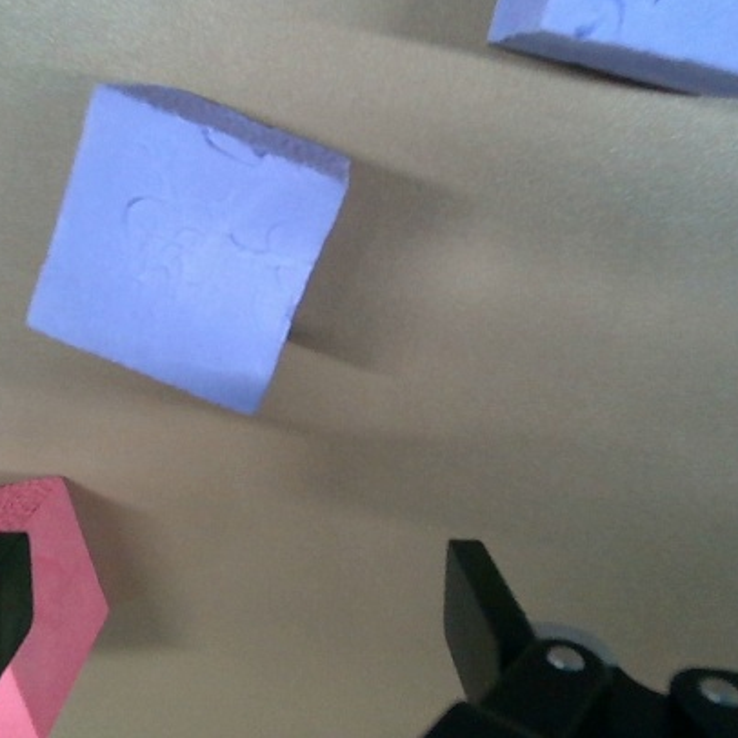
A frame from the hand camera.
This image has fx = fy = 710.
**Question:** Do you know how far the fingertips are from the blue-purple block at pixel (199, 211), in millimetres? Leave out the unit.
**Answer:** 85

